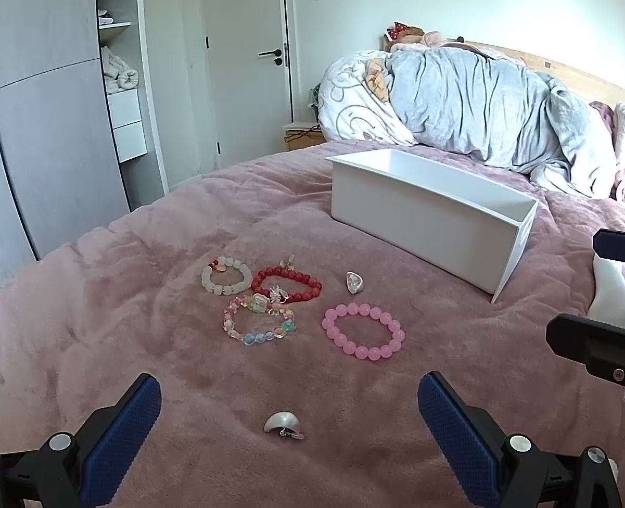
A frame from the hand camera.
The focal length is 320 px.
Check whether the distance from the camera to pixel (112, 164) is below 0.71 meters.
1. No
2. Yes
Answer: 1
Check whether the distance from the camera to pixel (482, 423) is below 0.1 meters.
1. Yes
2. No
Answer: 1
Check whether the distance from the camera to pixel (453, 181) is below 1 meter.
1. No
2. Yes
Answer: 2
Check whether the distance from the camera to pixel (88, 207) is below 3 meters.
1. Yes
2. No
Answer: 1
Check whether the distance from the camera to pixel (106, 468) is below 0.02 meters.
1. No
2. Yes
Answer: 1
